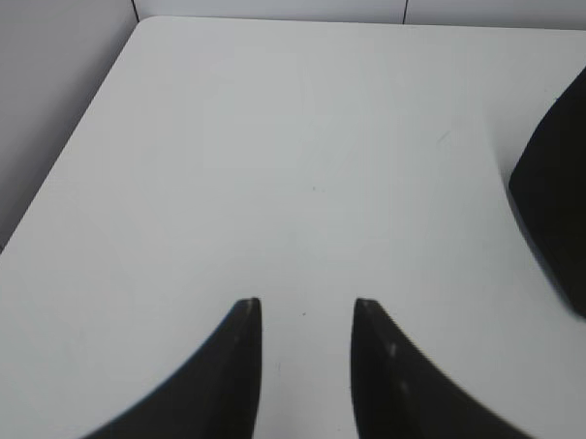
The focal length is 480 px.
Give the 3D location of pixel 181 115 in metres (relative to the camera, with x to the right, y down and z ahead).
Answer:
(-0.118, -0.110, 0.504)

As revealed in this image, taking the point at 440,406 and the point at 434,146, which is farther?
the point at 434,146

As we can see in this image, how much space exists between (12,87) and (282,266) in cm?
30.2

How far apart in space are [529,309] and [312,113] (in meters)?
0.28

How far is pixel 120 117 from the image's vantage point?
504 millimetres

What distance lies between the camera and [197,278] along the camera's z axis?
36.4 cm

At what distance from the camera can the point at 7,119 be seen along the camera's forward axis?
435 mm

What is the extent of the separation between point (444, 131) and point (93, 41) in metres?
0.42

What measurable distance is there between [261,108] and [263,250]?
194 mm

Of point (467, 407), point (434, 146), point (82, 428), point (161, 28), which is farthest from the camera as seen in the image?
point (161, 28)

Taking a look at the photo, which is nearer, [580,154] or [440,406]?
[440,406]

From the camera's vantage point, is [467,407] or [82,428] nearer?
[467,407]

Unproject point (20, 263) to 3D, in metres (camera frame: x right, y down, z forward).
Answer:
(-0.212, 0.034, 0.378)

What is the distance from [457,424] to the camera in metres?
0.07

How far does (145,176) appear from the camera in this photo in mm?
441

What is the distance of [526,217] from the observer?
1.283ft

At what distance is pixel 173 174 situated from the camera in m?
0.44

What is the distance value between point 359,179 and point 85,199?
0.24 meters

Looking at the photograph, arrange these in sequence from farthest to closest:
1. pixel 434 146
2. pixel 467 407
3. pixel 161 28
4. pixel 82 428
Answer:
pixel 161 28
pixel 434 146
pixel 82 428
pixel 467 407

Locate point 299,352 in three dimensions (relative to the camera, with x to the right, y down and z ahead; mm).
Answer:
(5, 89, 323)

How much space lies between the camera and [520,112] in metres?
0.50

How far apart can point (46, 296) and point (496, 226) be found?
1.164 feet

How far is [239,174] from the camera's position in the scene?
0.44m
